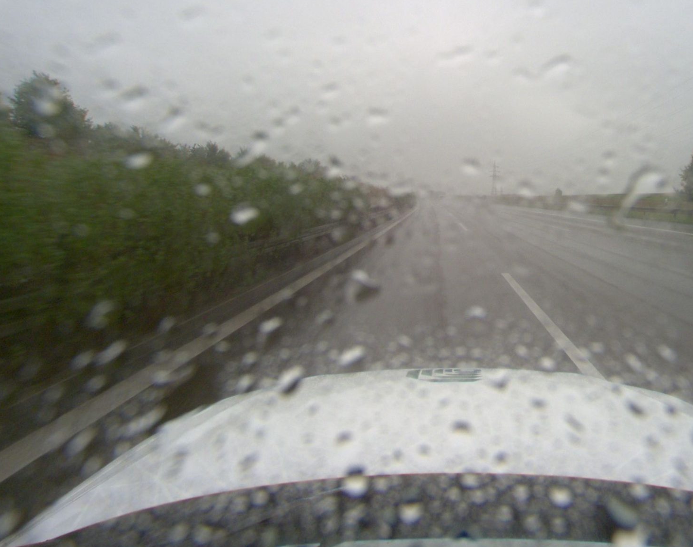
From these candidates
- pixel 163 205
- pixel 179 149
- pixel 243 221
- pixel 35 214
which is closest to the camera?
pixel 35 214

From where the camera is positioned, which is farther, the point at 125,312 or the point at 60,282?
the point at 125,312

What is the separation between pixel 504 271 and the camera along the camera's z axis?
29.3ft

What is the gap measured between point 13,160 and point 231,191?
13.6 feet

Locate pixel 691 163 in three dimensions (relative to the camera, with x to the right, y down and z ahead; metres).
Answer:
(40.79, -12.35, 46.37)

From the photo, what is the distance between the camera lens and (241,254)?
8165 millimetres

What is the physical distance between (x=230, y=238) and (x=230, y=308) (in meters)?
1.06

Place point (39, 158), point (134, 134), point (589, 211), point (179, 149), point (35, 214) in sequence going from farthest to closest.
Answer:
point (134, 134)
point (589, 211)
point (179, 149)
point (39, 158)
point (35, 214)

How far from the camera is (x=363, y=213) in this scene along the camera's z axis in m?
21.4

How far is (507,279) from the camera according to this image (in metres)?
8.12

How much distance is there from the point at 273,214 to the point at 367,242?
6998 mm

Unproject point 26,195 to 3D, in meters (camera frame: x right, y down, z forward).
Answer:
(-2.64, -0.71, 4.46)

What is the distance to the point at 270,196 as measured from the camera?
9.69 m

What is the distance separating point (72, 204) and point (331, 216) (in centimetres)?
1042

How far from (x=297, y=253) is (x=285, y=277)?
2.72 metres

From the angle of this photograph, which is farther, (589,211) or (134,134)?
(134,134)

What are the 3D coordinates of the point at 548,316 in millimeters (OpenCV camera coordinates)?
(2542, 548, 5558)

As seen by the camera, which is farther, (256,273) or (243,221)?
(256,273)

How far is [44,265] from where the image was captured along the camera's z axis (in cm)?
468

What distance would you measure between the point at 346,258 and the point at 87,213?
301 inches

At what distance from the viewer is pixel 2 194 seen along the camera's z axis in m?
4.37

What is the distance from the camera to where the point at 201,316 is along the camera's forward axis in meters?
6.40

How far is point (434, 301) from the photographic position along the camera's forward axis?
6.77 meters
